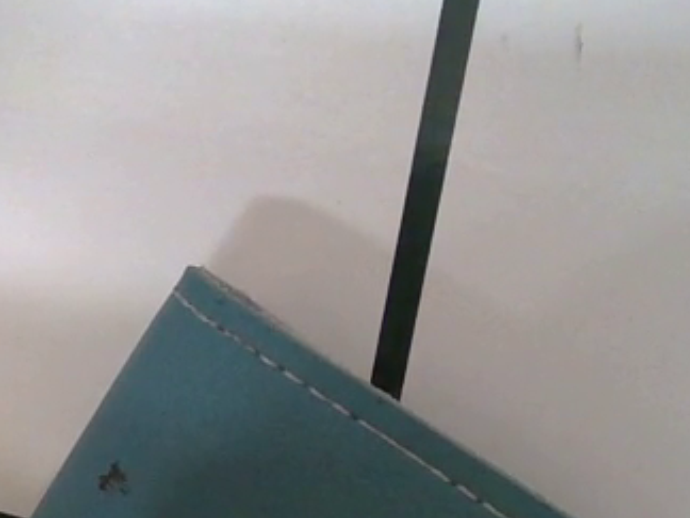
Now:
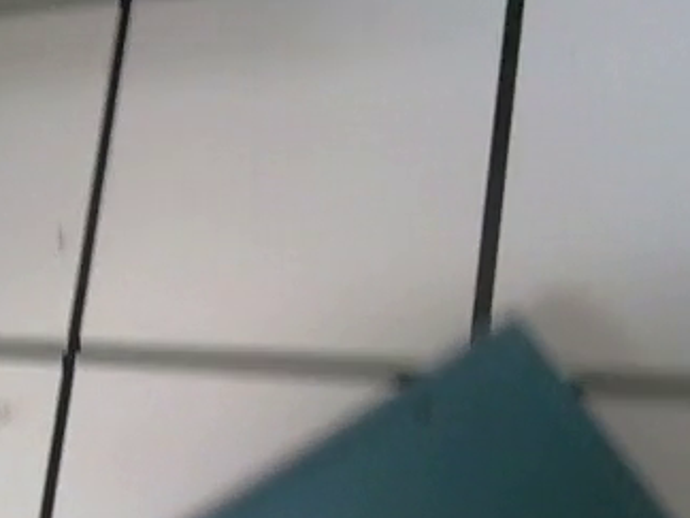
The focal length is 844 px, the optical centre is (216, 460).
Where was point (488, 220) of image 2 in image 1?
[388, 349]
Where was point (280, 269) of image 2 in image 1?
[40, 376]
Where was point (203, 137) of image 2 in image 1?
out of view
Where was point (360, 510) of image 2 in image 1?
out of view
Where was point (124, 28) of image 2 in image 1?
out of view
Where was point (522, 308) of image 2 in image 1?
hidden
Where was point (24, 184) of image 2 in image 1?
out of view
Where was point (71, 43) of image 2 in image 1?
out of view
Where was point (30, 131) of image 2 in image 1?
out of view
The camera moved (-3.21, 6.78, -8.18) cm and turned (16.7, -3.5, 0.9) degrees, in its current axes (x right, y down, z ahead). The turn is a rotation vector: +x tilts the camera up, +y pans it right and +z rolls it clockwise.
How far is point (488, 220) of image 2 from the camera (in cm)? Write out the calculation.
In image 1: (388, 349)
Lens distortion: small
Corrected for the turn = (388, 349) rotated by (-16.7, 3.5, -0.9) degrees = (444, 594)
Shift in y = 594 - 220 = 374 px
Pixels from centre = 594 - 460 = 134 px
Depth = (focal length * move down - pixels from centre * move ahead) / shift = (844 * 6.78 - 134 * (-8.18)) / 374 = (5722.32 - (-1096.12)) / 374 = 6818.44 / 374 = 18.2 cm
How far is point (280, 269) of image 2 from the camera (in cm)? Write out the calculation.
In image 1: (40, 376)
Lens distortion: small
Corrected for the turn = (40, 376) rotated by (-16.7, 3.5, -0.9) degrees = (92, 626)
Shift in y = 626 - 269 = 357 px
Pixels from centre = 626 - 460 = 166 px
Depth = (focal length * move down - pixels from centre * move ahead) / shift = (844 * 6.78 - 166 * (-8.18)) / 357 = (5722.32 - (-1357.88)) / 357 = 7080.2 / 357 = 19.8 cm
